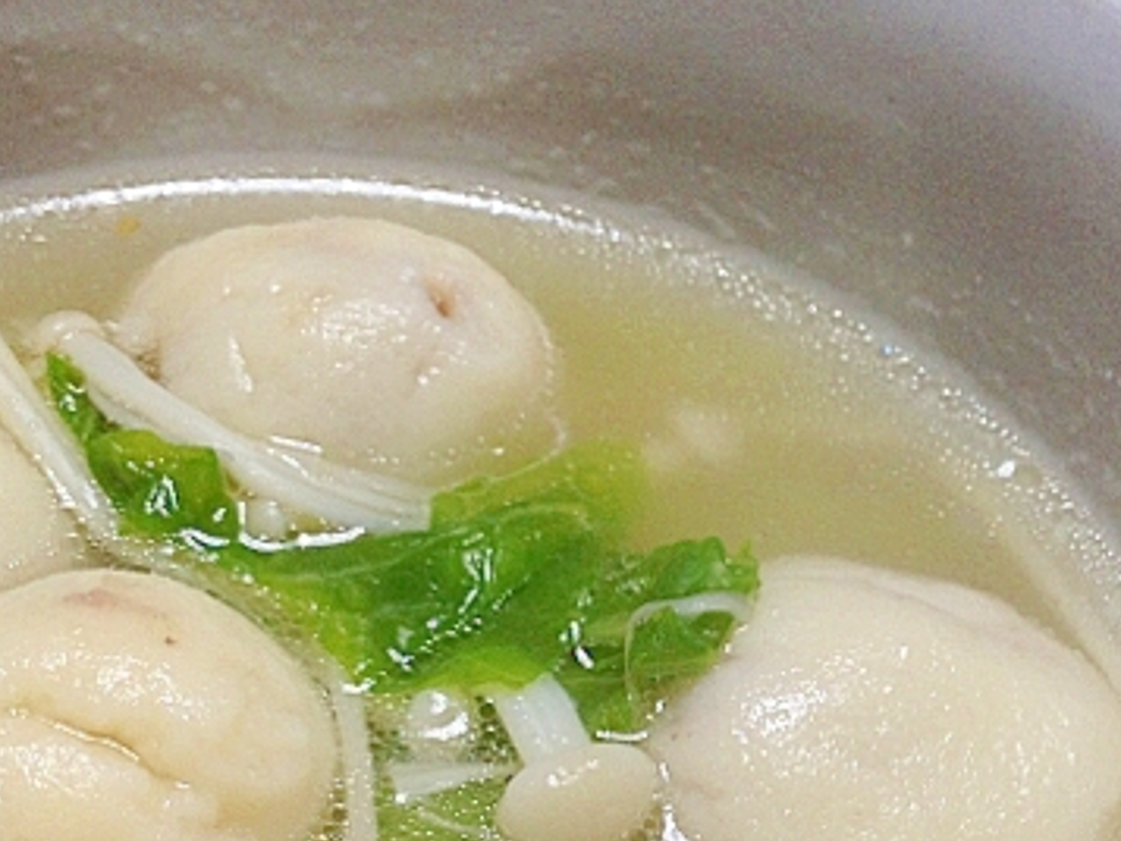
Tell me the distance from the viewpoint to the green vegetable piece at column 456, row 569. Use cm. 25.9 centimeters
